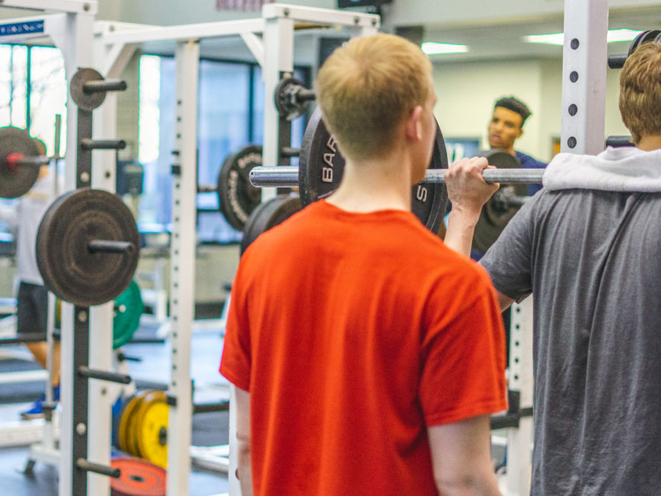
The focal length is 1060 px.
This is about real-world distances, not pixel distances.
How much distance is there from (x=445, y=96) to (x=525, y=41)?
1823mm

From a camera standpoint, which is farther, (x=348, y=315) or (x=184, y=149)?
(x=184, y=149)

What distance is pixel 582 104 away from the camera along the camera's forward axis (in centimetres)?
169

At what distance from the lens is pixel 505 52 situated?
9877mm

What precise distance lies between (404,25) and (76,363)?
535 cm

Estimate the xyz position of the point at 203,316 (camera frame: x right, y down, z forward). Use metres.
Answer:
(-1.31, 0.70, 10.84)

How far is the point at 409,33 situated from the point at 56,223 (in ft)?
18.1

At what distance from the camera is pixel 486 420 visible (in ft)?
3.66

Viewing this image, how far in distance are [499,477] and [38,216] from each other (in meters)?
2.73

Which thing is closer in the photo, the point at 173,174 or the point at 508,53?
the point at 173,174

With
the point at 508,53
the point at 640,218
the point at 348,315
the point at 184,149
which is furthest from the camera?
the point at 508,53

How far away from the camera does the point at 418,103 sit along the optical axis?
112cm

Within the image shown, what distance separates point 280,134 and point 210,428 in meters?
2.40

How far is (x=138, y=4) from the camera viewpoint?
9536mm

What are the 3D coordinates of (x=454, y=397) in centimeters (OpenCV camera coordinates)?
(12, 15, 108)

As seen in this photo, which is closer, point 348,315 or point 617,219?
point 348,315

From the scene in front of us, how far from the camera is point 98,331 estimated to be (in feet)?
12.2

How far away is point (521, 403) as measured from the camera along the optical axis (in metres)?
4.24

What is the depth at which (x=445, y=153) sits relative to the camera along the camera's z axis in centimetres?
190

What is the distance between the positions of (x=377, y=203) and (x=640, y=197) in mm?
499

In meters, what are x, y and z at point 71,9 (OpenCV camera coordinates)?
(-0.87, -0.81, 3.52)

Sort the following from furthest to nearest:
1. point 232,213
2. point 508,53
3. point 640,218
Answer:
point 508,53, point 232,213, point 640,218

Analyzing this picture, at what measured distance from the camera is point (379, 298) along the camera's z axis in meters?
1.09
